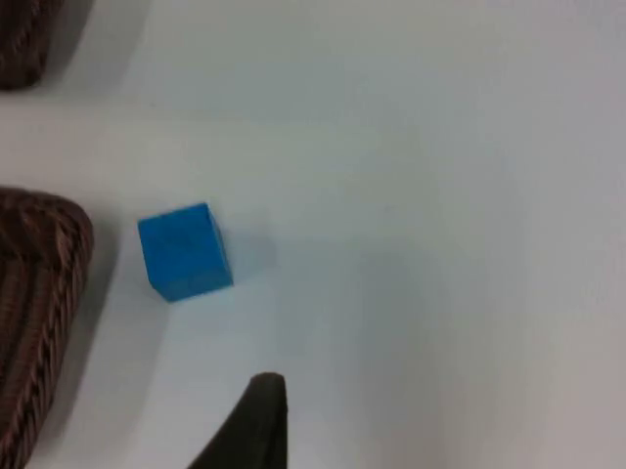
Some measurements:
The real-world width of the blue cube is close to 5 cm.
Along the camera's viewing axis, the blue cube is 39 cm out.
